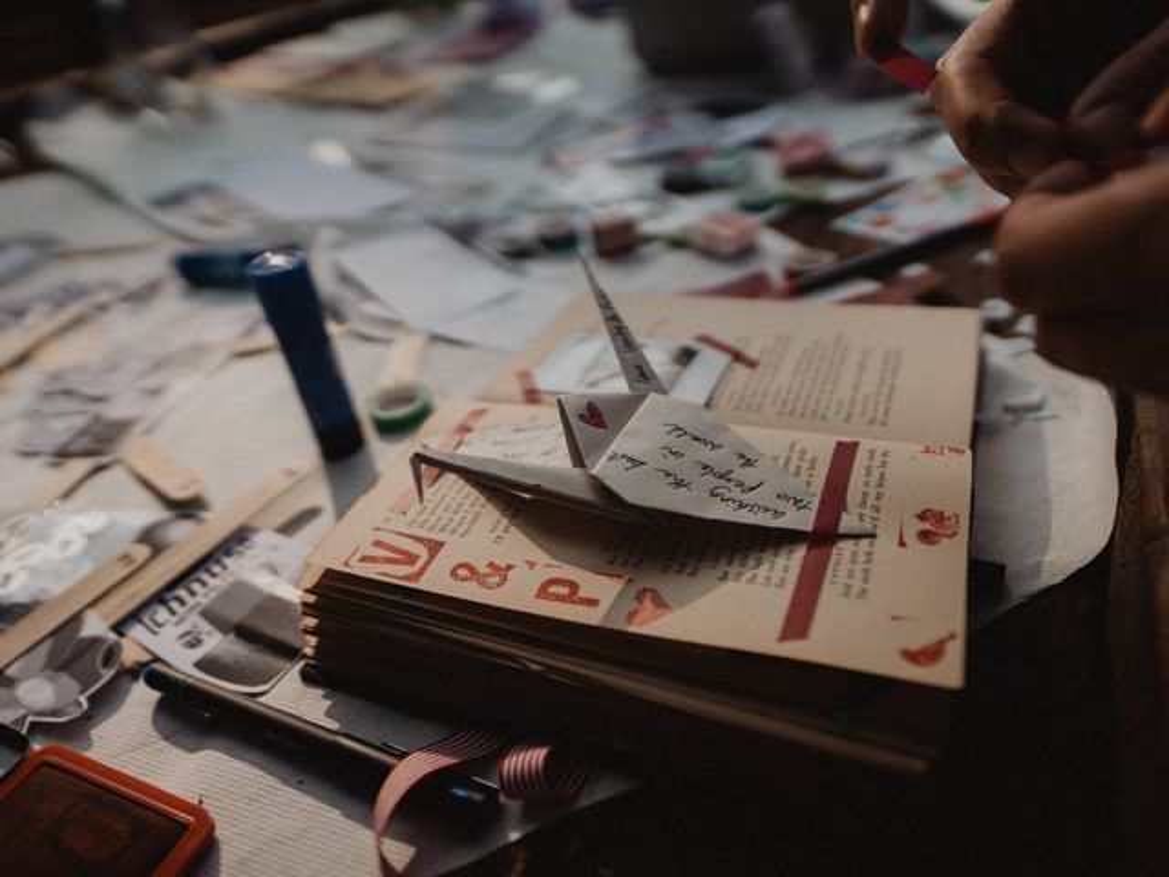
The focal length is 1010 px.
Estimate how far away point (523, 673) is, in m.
0.27
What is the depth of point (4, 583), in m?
0.35
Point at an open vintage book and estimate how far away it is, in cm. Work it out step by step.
Pixel: (693, 578)
Edge pixels: (309, 627), (967, 507)
Apparent size = sqrt((967 - 309)^2 + (627 - 507)^2) = 669 px
Actual size ≈ 17.8 cm
Distance from the camera = focal length * actual size / apparent size = 1010 * 17.8 / 669 = 26.9 cm
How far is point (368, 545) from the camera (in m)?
0.29
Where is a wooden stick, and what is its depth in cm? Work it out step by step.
Pixel: (192, 547)
Edge pixels: (101, 616), (305, 464)
Apparent size = sqrt((305 - 101)^2 + (616 - 464)^2) = 254 px
Actual size ≈ 8.9 cm
Distance from the camera = focal length * actual size / apparent size = 1010 * 8.9 / 254 = 35.4 cm
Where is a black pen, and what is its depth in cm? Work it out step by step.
Pixel: (304, 733)
Edge pixels: (143, 675), (494, 803)
Apparent size = sqrt((494 - 143)^2 + (803 - 675)^2) = 374 px
Actual size ≈ 10.3 cm
Distance from the camera = focal length * actual size / apparent size = 1010 * 10.3 / 374 = 27.8 cm
